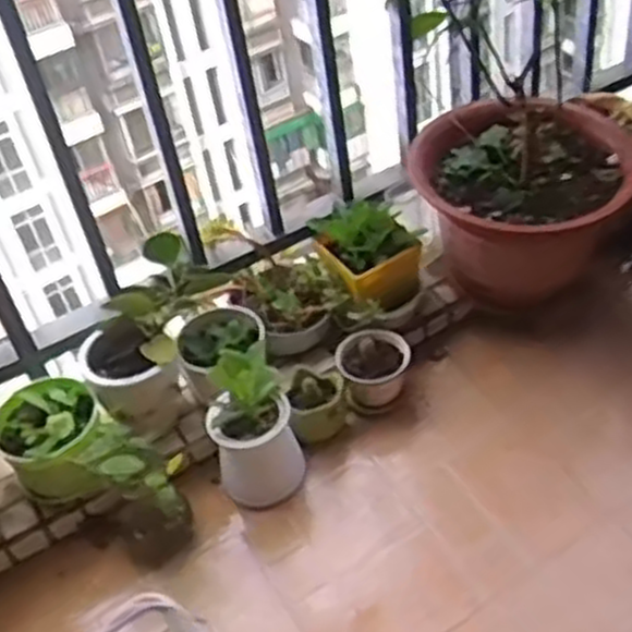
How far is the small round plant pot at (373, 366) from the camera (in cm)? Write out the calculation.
Edge pixels: (372, 328), (372, 412)
True size ~ 11.5 cm
Size in the image = 412 - 328 = 84 px
Focal length ~ 870 px
Depth = focal length * true size / size in the image = 870 * 11.5 / 84 = 119.1 cm
